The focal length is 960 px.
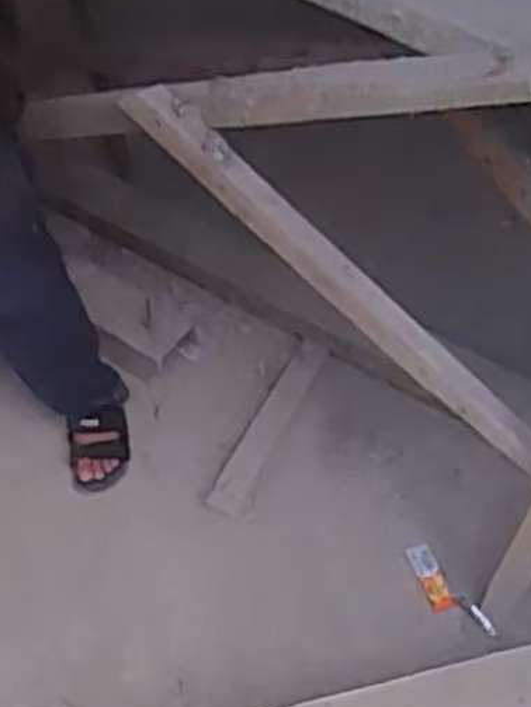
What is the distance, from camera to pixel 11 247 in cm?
149.3

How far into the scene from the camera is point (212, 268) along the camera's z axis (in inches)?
84.89

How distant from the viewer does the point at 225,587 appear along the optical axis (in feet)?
5.922

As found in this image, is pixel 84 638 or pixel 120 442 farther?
pixel 120 442

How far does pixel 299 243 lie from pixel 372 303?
0.142m

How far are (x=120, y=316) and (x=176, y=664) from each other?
0.742m

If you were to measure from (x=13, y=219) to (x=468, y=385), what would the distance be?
72.3 centimetres

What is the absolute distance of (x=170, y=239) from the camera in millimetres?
2157

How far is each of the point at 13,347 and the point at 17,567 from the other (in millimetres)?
427

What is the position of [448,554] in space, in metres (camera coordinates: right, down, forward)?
(0.350, 0.385, 1.815)

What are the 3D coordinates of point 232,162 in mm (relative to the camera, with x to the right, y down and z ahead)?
(-47, -271, 1395)

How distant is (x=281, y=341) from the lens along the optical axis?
6.849 ft

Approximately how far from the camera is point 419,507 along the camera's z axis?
186.8 centimetres

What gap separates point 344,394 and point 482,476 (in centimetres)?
34.2

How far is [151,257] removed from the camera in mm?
2238

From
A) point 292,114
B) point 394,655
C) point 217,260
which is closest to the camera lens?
point 292,114

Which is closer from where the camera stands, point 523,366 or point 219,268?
point 523,366

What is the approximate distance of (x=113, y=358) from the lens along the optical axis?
6.612ft

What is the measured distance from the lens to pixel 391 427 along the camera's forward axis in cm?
197.4

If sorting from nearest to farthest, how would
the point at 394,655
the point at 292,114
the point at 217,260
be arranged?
1. the point at 292,114
2. the point at 394,655
3. the point at 217,260

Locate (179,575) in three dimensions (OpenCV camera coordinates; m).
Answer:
(-0.165, 0.425, 1.813)

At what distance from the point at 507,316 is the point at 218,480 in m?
0.649

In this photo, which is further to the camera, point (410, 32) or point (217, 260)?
point (217, 260)
